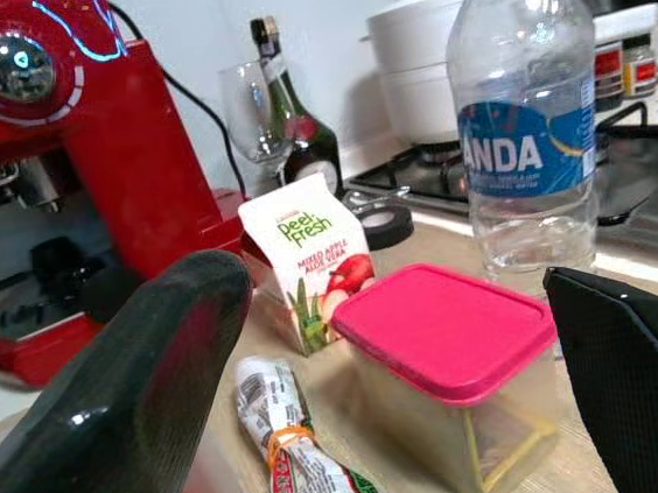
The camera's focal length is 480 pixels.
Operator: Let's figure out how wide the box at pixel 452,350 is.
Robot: My estimate is 107 mm.
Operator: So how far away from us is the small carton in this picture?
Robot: About 302 mm from the camera.
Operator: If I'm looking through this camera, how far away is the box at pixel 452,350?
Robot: It's roughly 181 mm from the lens.
